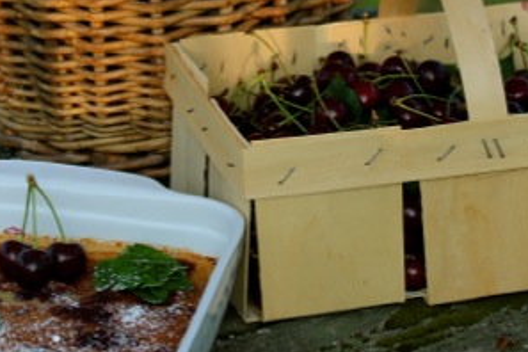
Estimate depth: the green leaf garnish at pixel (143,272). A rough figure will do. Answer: 1.3 meters
